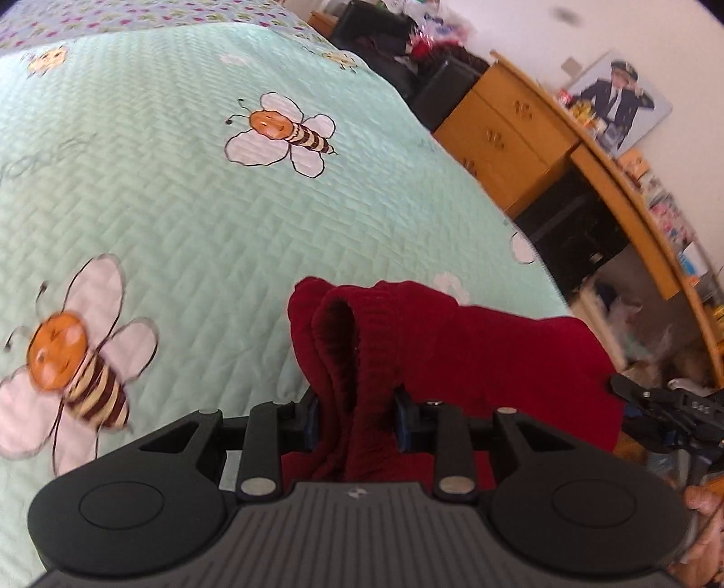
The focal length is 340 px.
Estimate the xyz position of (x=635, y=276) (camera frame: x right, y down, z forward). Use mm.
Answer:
(1021, -112, 906)

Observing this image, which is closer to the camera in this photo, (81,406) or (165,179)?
(81,406)

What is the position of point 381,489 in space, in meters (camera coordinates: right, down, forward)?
(0.005, 0.037, 0.060)

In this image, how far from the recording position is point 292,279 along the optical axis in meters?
0.236

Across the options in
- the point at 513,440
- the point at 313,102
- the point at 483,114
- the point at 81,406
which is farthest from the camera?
the point at 483,114

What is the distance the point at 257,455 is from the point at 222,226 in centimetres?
19.9

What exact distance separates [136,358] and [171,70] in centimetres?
38.0

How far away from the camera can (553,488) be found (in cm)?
5.3

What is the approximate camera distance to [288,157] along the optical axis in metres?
0.305

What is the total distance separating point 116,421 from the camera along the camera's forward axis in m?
0.134

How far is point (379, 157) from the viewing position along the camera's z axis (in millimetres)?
382

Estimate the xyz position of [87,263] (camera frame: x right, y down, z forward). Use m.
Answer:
(-0.172, -0.028, 0.163)

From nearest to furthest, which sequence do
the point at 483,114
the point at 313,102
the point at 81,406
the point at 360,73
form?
the point at 81,406 → the point at 313,102 → the point at 360,73 → the point at 483,114

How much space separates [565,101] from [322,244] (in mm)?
1413

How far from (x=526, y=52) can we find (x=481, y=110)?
2.067ft

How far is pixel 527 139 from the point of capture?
870 mm

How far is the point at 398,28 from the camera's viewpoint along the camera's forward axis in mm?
1132

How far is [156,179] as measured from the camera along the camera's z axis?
22.0 centimetres

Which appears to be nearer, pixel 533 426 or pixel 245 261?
pixel 533 426

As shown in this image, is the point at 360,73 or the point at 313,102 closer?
the point at 313,102

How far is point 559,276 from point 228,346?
4.098 feet

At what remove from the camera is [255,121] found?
314 mm

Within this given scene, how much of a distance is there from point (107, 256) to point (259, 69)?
1.236 ft
